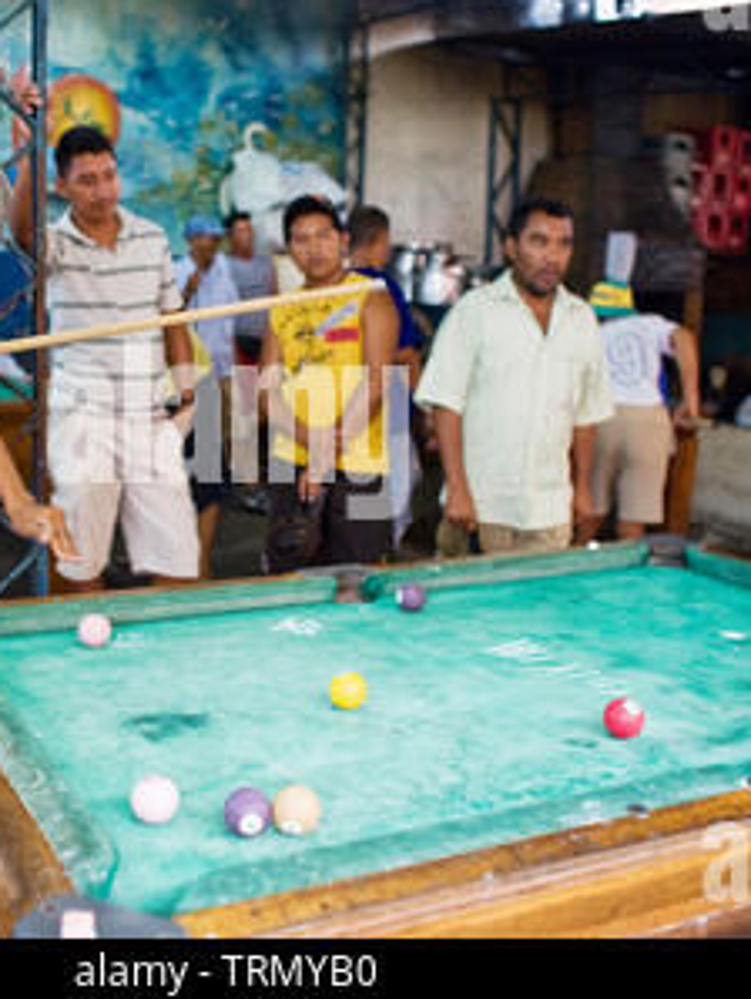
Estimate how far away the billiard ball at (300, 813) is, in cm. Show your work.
Endpoints: (296, 784), (296, 836)
Real span ≈ 6.4 cm
Apparent span = 836 - 784 = 52 px
Focal length ≈ 1130 px
Depth = focal length * real span / apparent span = 1130 * 6.4 / 52 = 139.1 cm
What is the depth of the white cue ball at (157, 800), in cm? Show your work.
Endpoints: (128, 800), (181, 800)
Real span ≈ 6.5 cm
Apparent span = 181 - 128 = 53 px
Depth = focal length * real span / apparent span = 1130 * 6.5 / 53 = 138.6 cm
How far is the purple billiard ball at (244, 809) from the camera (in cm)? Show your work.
Endpoints: (248, 786), (248, 838)
Real span ≈ 6.3 cm
Apparent span = 838 - 786 = 52 px
Depth = focal length * real span / apparent span = 1130 * 6.3 / 52 = 136.9 cm
